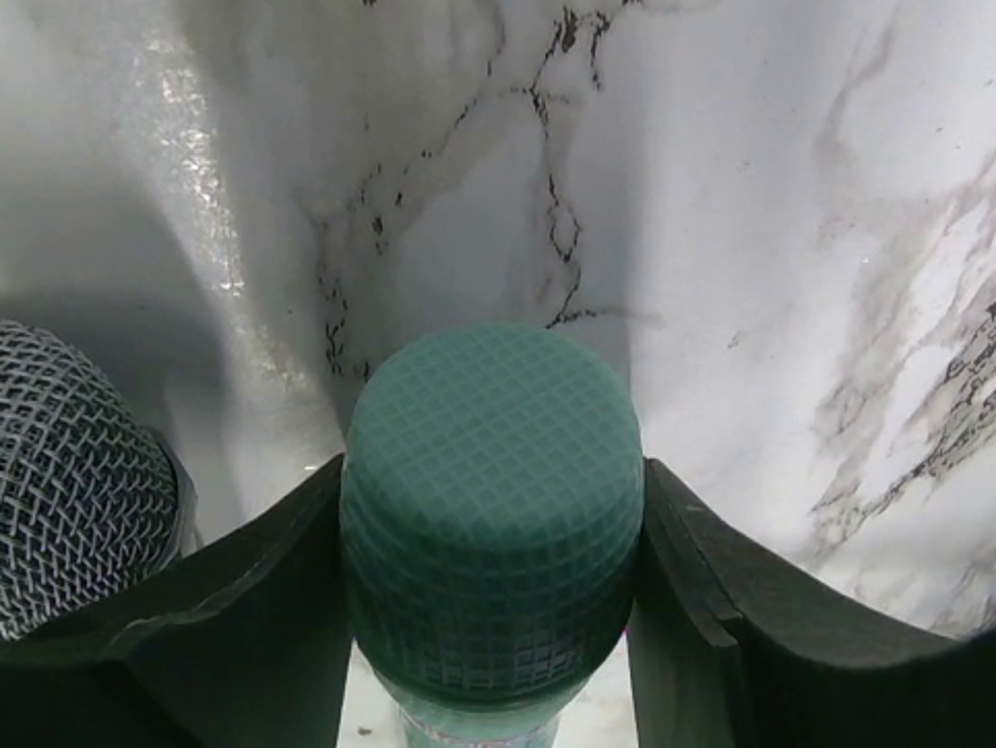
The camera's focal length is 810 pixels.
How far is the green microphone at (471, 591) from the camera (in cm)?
11.4
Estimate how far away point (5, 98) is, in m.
0.10
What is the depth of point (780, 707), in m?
0.05
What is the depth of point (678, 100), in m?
0.12
